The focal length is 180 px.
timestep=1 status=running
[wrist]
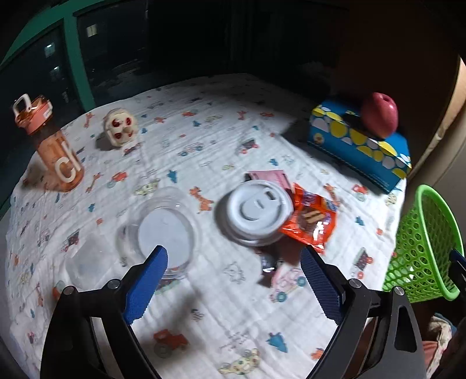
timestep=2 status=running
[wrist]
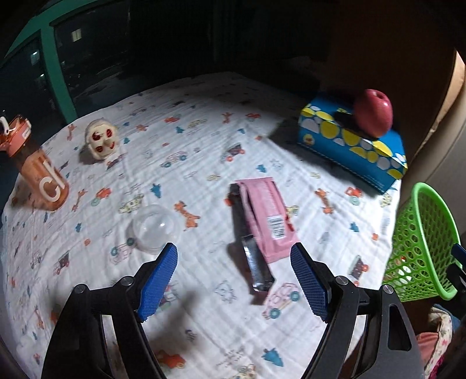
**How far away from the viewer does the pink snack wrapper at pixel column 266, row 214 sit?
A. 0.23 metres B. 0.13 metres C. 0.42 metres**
A

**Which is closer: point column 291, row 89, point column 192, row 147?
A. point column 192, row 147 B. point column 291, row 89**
A

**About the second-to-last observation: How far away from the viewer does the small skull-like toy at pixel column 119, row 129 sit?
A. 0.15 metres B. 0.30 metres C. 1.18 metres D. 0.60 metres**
B

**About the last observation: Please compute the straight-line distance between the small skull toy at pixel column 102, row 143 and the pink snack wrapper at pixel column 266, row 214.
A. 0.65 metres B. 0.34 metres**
B

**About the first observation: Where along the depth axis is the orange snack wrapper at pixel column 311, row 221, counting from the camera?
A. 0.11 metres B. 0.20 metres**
B

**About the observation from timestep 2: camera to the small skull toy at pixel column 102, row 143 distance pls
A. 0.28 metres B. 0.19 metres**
A

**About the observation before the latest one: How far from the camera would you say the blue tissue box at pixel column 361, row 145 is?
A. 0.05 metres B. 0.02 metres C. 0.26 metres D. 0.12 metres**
C

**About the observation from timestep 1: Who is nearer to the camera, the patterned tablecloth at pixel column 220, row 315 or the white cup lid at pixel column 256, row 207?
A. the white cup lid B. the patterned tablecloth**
B

